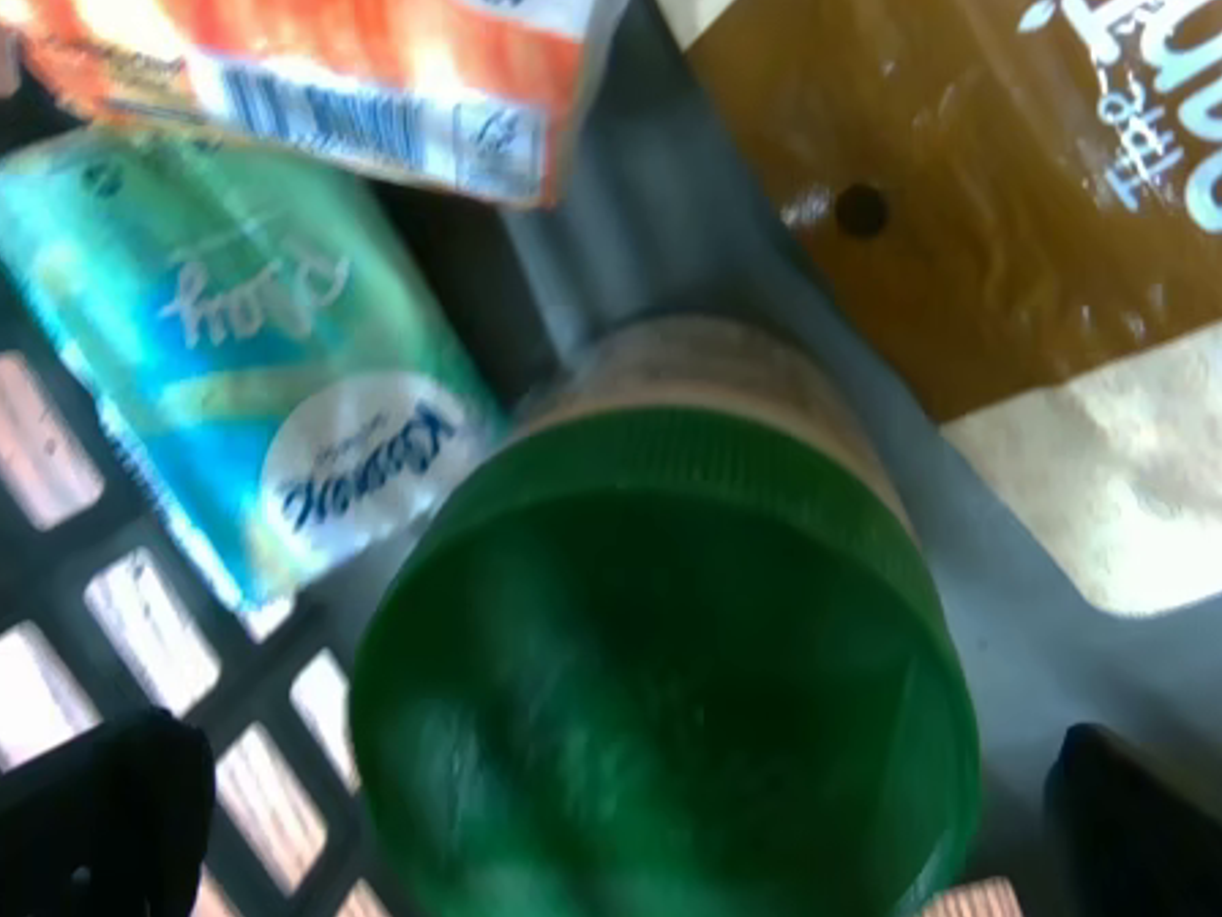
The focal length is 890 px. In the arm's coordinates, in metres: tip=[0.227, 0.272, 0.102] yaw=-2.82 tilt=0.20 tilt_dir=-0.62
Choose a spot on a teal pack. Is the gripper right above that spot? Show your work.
Teal pack: pixel (214, 271)
Where the gripper would land: (611, 764)
Error right in the picture ≈ -0.065 m
Error up in the picture ≈ 0.047 m
Picture right, in the arm's axes = (cos(yaw), sin(yaw)) = (cos(-2.82), sin(-2.82)) = (-0.949, -0.316)
Picture up, in the arm's axes = (-sin(yaw), cos(yaw)) = (0.316, -0.949)
Move = error right * picture right + error up * picture up = -0.065 * (-0.949, -0.316) + 0.047 * (0.316, -0.949) = (0.077, -0.024) m
New position = tip + move = (0.227, 0.272) + (0.077, -0.024) = (0.304, 0.248) m
Length of the move = sqrt(0.077^2 + (-0.024)^2) = 0.081 m
Lined up (within 0.02 m)? 0.081 >= 0.02, so no
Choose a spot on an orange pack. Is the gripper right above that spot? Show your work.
Orange pack: pixel (402, 64)
Where the gripper would land: (611, 764)
Error right in the picture ≈ -0.031 m
Error up in the picture ≈ 0.074 m
Picture right, in the arm's axes = (cos(yaw), sin(yaw)) = (cos(-2.82), sin(-2.82)) = (-0.949, -0.316)
Picture up, in the arm's axes = (-sin(yaw), cos(yaw)) = (0.316, -0.949)
Move = error right * picture right + error up * picture up = -0.031 * (-0.949, -0.316) + 0.074 * (0.316, -0.949) = (0.053, -0.060) m
New position = tip + move = (0.227, 0.272) + (0.053, -0.060) = (0.280, 0.212) m
Length of the move = sqrt(0.053^2 + (-0.060)^2) = 0.080 m
Lined up (within 0.02 m)? 0.080 >= 0.02, so no
